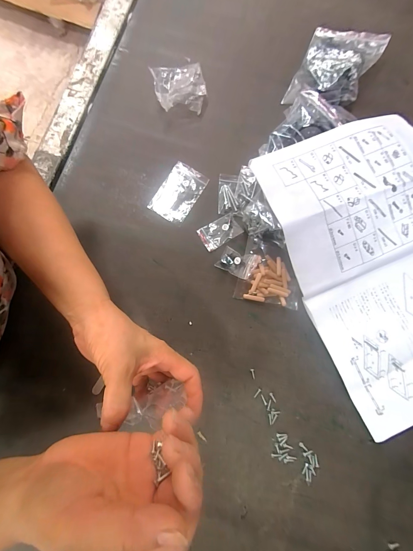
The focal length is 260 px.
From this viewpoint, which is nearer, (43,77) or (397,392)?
(397,392)

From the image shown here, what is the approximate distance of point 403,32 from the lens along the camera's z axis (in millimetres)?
493

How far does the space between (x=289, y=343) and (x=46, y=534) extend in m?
0.314

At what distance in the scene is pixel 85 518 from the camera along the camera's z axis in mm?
128

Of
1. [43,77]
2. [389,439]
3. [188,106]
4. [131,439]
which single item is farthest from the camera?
[43,77]

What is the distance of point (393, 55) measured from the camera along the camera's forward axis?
0.488 m

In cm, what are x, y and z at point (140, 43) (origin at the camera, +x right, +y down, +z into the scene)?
(-11.9, -41.4, 46.5)

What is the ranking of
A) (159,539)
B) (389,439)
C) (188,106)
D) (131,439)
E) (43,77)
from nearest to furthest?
(159,539) < (131,439) < (389,439) < (188,106) < (43,77)

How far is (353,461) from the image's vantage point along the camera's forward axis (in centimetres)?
34.6

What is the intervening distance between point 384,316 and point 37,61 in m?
2.136

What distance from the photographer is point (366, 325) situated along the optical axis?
0.373m

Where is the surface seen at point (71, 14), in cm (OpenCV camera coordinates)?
(-77.1, -148.6, 146.4)

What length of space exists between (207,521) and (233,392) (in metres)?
0.153

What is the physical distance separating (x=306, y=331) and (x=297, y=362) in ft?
0.148

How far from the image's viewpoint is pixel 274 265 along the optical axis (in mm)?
377

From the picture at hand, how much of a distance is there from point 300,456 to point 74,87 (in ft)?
2.189

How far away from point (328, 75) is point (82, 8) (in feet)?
5.894

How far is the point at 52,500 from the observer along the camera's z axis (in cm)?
13.6

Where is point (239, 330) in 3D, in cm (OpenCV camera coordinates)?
(4.6, 7.7, 36.8)

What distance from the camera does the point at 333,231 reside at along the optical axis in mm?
361

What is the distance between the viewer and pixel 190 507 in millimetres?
139

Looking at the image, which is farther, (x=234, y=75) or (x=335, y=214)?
(x=234, y=75)

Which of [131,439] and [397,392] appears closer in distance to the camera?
[131,439]
